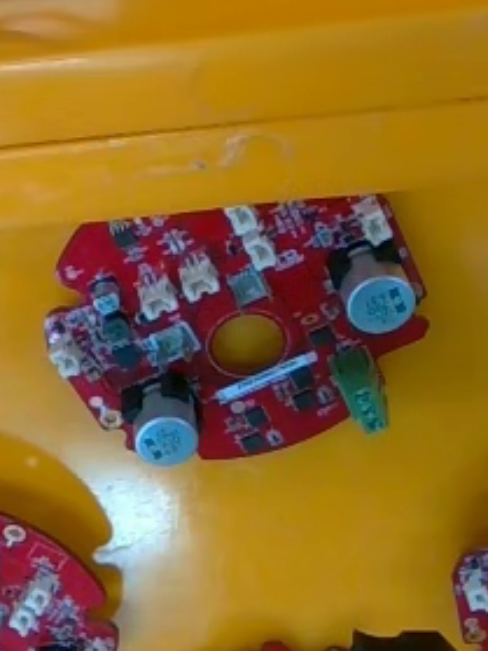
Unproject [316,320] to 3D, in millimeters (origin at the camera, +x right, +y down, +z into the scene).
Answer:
(18, -2, 235)

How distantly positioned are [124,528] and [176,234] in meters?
0.099

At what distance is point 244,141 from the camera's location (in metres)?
0.154

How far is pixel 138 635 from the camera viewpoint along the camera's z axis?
0.290 meters

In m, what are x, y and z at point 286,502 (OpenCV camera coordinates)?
(0.011, 0.050, 0.270)

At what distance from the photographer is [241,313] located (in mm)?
231

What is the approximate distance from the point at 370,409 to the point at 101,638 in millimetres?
106

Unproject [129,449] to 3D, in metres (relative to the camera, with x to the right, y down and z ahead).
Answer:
(-0.032, 0.034, 0.256)

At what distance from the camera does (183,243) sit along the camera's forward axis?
0.217 m

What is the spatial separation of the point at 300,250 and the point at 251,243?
0.016 metres

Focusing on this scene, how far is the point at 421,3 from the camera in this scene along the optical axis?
155 mm

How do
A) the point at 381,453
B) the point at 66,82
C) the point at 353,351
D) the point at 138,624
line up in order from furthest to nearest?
the point at 138,624 > the point at 381,453 > the point at 353,351 > the point at 66,82

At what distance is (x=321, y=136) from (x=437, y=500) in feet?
0.487

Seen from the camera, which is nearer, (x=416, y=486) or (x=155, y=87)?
(x=155, y=87)

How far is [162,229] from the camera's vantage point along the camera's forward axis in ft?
0.704

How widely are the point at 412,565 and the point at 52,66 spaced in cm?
19.4

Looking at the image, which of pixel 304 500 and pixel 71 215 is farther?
pixel 304 500

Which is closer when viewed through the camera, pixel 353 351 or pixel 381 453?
pixel 353 351

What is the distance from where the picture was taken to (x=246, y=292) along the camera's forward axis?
0.744 ft

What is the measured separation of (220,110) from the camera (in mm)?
152

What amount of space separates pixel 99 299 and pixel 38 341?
0.030 metres

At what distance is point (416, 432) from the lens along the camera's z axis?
26.1 centimetres

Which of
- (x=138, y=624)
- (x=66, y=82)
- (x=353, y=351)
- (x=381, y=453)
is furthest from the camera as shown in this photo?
(x=138, y=624)
